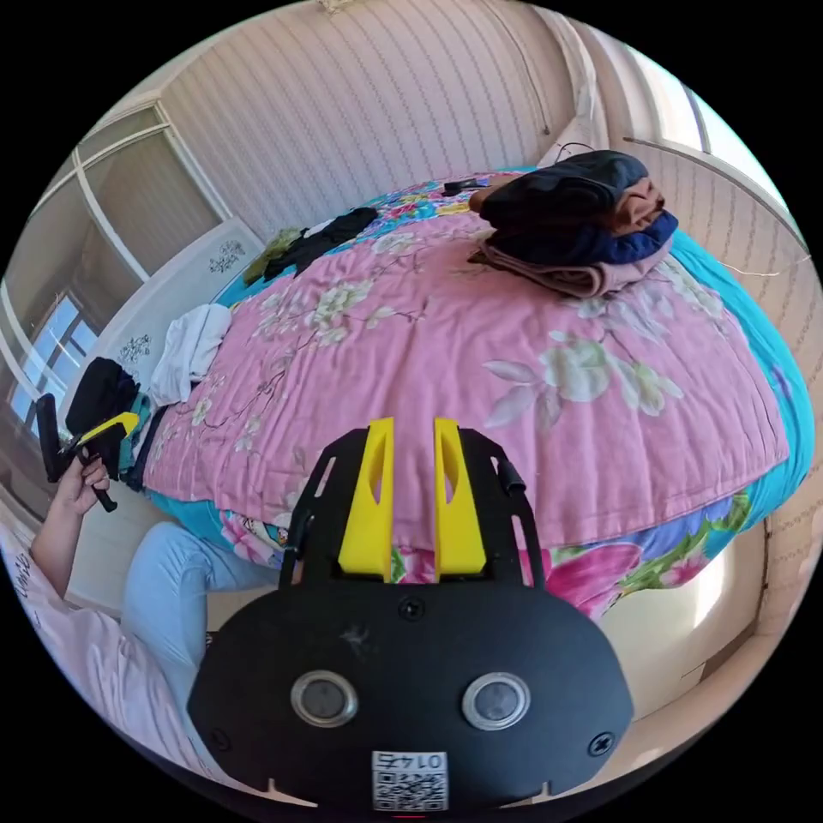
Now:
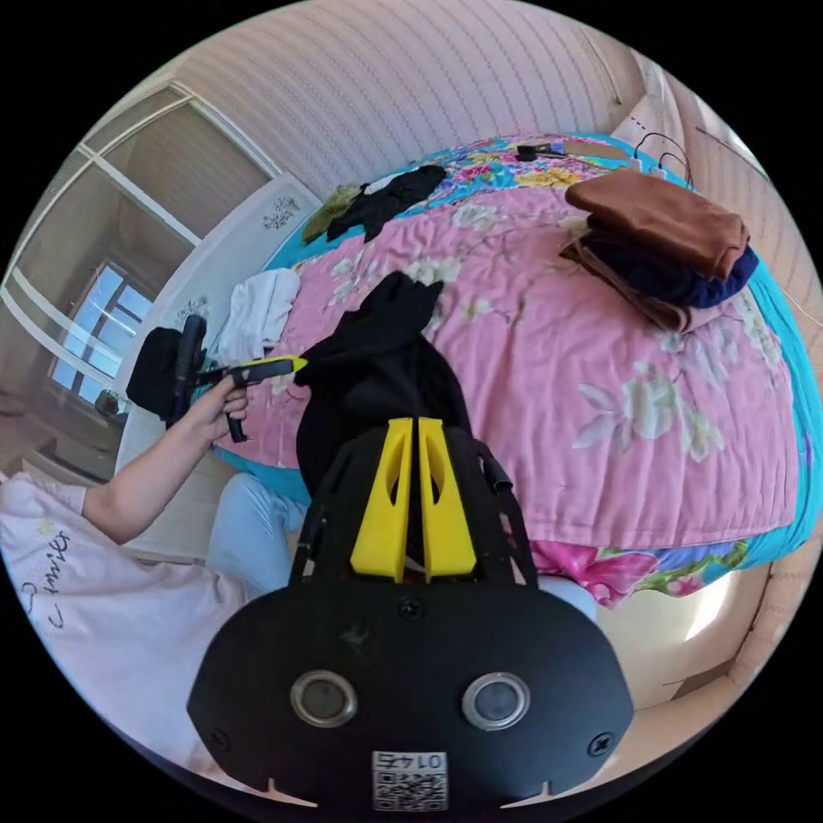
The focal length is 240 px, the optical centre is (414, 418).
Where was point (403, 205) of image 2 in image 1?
[333, 244]
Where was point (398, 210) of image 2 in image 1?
[327, 248]
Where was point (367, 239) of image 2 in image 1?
[296, 275]
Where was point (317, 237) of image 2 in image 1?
[256, 279]
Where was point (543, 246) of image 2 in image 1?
[451, 256]
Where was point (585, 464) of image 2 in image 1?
[505, 444]
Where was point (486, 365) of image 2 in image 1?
[385, 362]
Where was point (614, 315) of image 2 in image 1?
[521, 297]
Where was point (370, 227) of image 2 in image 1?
[301, 265]
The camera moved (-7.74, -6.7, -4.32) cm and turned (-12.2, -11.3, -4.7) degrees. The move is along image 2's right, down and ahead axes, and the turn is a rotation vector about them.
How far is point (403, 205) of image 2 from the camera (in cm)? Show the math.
In image 1: (333, 244)
Lens distortion: too large to triangulate
Estimated depth ≈ 75.5 cm
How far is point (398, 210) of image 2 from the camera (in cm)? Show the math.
In image 1: (327, 248)
Lens distortion: too large to triangulate
Estimated depth ≈ 74.7 cm
